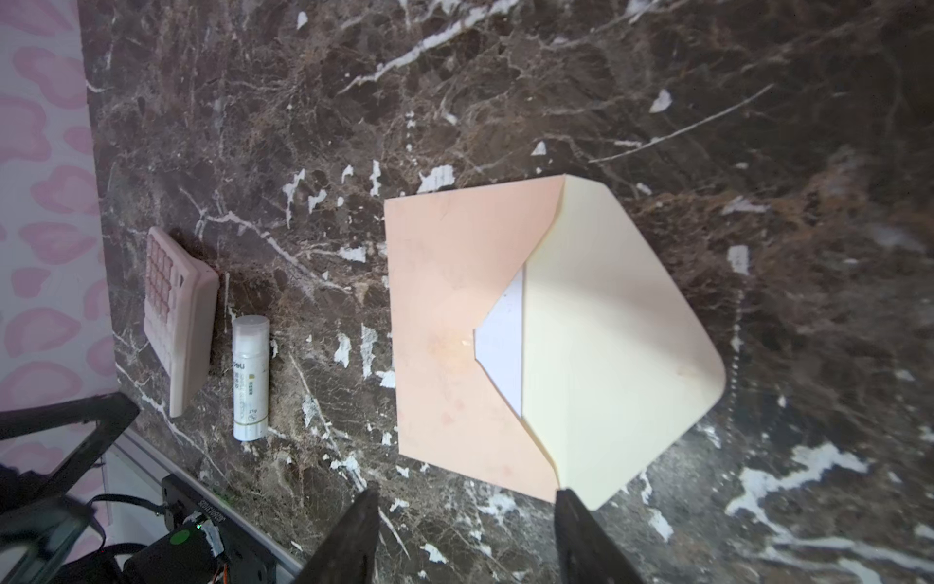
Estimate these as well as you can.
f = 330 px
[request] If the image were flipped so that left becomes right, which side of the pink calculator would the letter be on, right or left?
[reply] left
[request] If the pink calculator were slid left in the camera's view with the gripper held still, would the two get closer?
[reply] no
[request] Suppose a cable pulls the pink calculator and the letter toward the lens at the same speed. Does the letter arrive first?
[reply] yes
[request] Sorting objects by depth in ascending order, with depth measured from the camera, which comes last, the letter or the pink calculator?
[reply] the pink calculator
